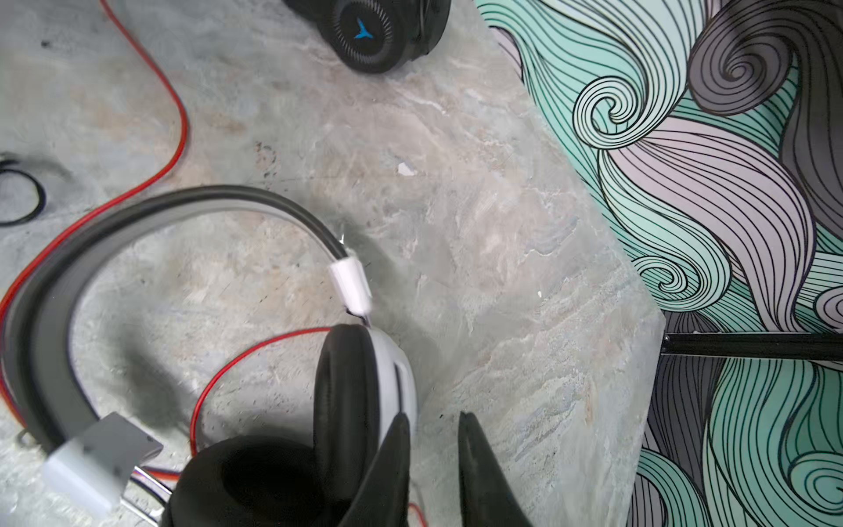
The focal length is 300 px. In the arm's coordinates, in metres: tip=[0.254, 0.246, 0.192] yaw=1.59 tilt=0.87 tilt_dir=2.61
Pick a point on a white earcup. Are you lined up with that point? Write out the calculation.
White earcup: at (392, 374)
Going straight down, the gripper lands at: (348, 390)
Gap right in the image: about 0.026 m
Gap up in the image: about 0.006 m
Image right, in the arm's axes = (cos(yaw), sin(yaw)) = (cos(1.59), sin(1.59)) = (-0.019, 1.000)
Image up, in the arm's axes = (-sin(yaw), cos(yaw)) = (-1.000, -0.019)
Move = gap right * image right + gap up * image up = 0.026 * (-0.019, 1.000) + 0.006 * (-1.000, -0.019) = (-0.006, 0.026) m
Goal = tip + move = (0.254, 0.246) + (-0.006, 0.026) = (0.248, 0.272) m
Distance to move = sqrt((-0.006)^2 + 0.026^2) = 0.027 m
Lined up (within 0.02 m)? 0.027 >= 0.02, so no
